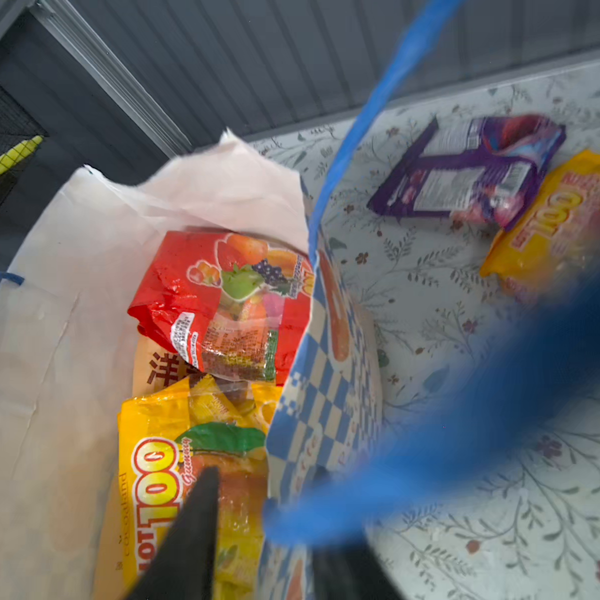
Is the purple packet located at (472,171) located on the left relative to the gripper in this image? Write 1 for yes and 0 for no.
0

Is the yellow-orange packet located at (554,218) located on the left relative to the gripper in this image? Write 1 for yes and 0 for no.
0

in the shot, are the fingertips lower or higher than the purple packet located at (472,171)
lower

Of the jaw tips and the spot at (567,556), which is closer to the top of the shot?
the jaw tips

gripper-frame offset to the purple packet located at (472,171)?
21.9cm right; 3.6cm up; 29.6cm forward

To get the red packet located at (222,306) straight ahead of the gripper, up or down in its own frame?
down

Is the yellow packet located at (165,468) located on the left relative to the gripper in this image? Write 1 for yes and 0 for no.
1

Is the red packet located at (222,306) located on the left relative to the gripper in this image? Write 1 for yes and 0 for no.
1

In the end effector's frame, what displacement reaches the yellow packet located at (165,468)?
5.9cm left; 9.9cm down; 8.0cm forward

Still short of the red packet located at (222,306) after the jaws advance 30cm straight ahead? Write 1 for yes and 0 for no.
0

